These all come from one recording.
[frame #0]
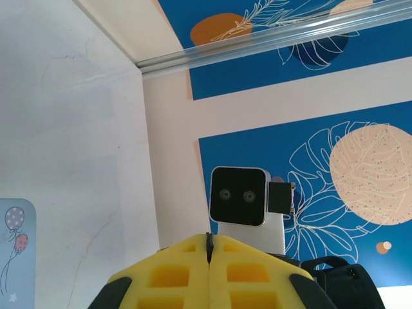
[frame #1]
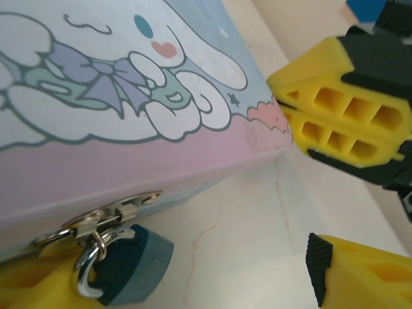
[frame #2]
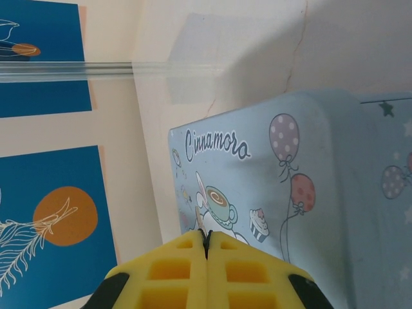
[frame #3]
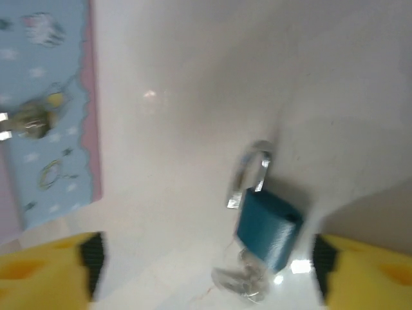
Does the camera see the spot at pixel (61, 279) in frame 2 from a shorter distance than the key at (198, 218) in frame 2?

no

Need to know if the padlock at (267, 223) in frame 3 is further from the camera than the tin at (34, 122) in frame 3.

no

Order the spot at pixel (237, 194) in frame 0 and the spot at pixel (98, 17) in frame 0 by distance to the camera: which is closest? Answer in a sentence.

The spot at pixel (237, 194) in frame 0 is closer.

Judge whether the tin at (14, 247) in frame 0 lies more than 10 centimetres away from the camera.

yes

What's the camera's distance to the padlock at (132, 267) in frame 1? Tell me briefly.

Estimated at 8.0 centimetres.

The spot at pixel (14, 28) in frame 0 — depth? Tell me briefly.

Looks like 31.0 centimetres.

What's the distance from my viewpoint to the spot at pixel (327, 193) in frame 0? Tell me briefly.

61.6 centimetres or so.

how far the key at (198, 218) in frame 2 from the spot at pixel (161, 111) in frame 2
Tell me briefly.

Roughly 37.9 centimetres.

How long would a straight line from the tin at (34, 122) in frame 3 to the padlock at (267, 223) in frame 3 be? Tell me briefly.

Around 14.7 centimetres, point to point.

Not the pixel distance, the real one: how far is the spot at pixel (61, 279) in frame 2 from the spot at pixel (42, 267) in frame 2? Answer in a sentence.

They're about 5.7 centimetres apart.

